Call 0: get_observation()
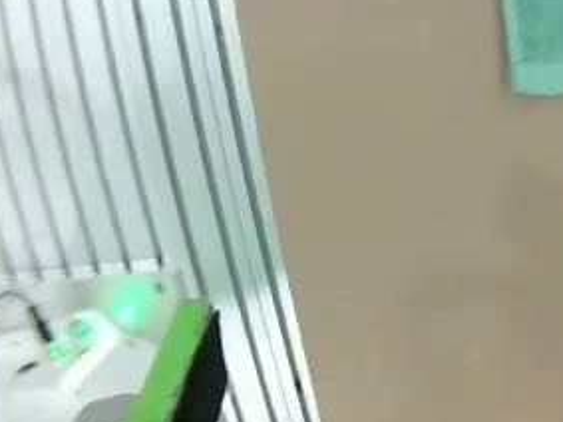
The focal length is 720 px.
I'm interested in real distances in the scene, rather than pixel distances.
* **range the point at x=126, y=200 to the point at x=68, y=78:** 10.8 cm
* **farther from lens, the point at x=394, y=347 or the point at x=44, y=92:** the point at x=44, y=92
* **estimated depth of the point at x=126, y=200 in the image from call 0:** 58.4 cm
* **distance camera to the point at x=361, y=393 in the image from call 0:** 44.6 cm
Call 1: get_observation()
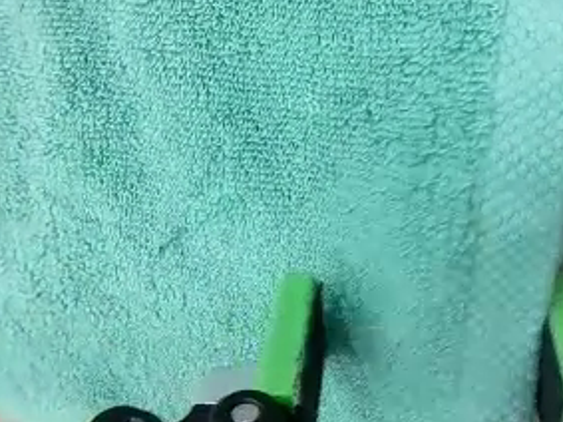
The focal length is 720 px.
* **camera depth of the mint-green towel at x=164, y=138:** 16.8 cm
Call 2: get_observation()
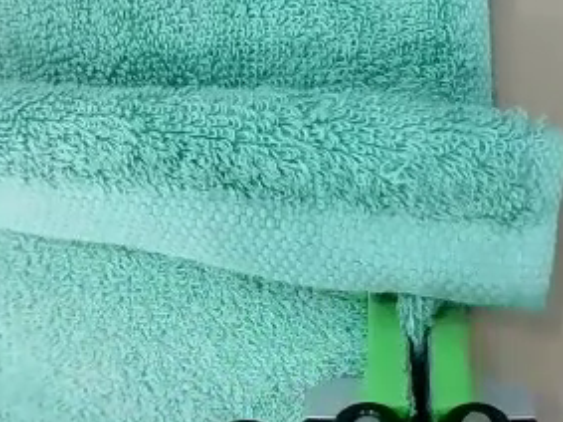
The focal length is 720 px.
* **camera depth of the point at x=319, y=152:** 12.6 cm
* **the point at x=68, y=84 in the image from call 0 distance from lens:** 56.1 cm
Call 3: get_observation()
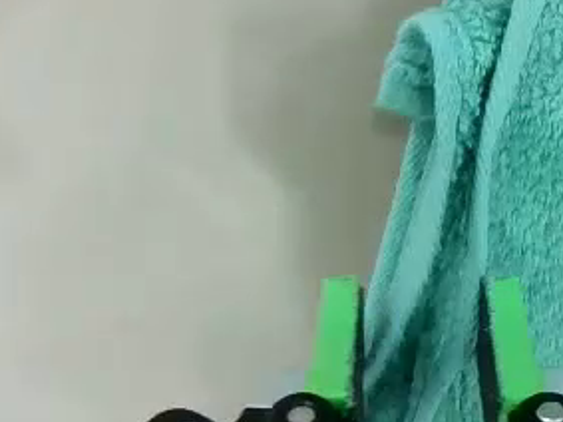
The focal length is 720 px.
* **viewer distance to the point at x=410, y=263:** 14.0 cm
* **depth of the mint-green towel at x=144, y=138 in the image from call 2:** 13.6 cm
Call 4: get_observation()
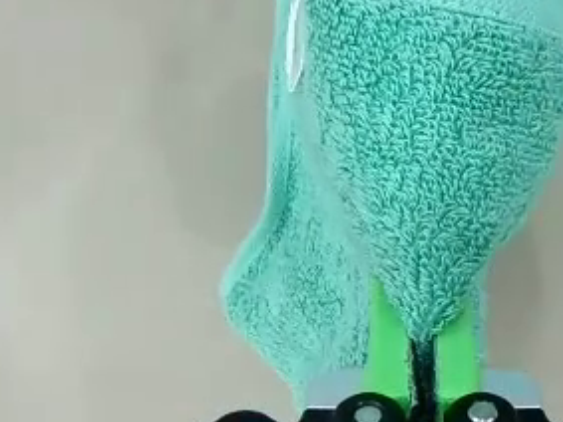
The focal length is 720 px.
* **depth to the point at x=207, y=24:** 31.0 cm
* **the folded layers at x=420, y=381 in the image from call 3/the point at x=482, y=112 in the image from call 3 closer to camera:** the point at x=482, y=112 in the image from call 3
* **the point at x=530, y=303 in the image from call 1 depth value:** 13.1 cm
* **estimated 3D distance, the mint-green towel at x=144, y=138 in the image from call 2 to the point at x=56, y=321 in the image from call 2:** 6.0 cm
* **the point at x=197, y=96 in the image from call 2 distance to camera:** 13.5 cm
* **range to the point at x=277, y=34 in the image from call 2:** 14.5 cm
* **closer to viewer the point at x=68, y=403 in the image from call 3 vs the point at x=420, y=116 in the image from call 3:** the point at x=420, y=116 in the image from call 3
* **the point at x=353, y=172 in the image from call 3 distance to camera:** 17.6 cm
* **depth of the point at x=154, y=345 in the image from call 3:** 20.9 cm
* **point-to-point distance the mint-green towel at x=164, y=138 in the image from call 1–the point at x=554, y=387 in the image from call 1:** 10.2 cm
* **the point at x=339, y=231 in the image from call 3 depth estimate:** 18.4 cm
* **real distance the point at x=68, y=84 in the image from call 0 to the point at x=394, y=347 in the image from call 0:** 32.8 cm
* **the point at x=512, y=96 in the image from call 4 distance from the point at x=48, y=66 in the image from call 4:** 26.1 cm
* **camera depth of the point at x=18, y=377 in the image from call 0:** 57.9 cm
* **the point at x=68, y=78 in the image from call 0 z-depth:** 56.0 cm
